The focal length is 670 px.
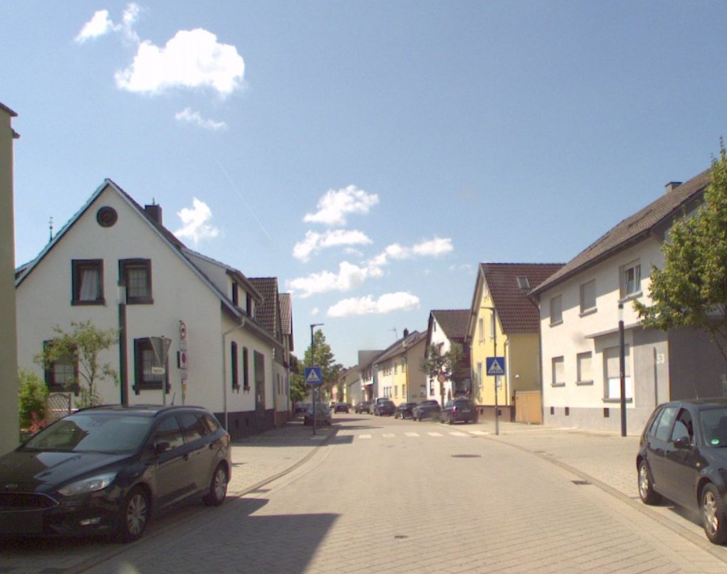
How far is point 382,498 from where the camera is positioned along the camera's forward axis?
9.89 m

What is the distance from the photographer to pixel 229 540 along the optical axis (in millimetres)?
7327

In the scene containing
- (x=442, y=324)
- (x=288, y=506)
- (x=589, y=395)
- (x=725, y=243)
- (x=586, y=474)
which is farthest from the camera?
(x=442, y=324)

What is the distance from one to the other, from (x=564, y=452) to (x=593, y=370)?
444 inches

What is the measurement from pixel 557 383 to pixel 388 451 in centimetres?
1530

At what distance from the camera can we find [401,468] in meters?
13.9

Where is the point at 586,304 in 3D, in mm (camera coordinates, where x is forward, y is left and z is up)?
(28149, -9641, -745)

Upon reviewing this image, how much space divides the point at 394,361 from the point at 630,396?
5590cm

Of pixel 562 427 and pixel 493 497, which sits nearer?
pixel 493 497

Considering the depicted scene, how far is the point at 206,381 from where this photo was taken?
2467cm

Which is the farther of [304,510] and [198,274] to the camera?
[198,274]

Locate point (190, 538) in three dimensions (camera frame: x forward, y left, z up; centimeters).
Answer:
(768, 196, -286)

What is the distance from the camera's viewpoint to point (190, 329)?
2497cm

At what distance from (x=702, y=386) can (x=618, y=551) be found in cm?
1673

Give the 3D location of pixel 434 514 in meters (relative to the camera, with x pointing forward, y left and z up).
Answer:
(8.12, -0.92, -2.82)

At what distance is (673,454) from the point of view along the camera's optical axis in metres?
7.49

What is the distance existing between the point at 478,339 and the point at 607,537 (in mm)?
38352

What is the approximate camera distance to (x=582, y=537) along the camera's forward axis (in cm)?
660

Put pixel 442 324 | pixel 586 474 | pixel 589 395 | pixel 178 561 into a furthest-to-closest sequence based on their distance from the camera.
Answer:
pixel 442 324
pixel 589 395
pixel 586 474
pixel 178 561

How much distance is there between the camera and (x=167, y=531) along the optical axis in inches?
321

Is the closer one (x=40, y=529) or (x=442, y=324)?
(x=40, y=529)

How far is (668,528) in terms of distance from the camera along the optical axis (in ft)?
22.8

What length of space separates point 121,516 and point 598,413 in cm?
2259
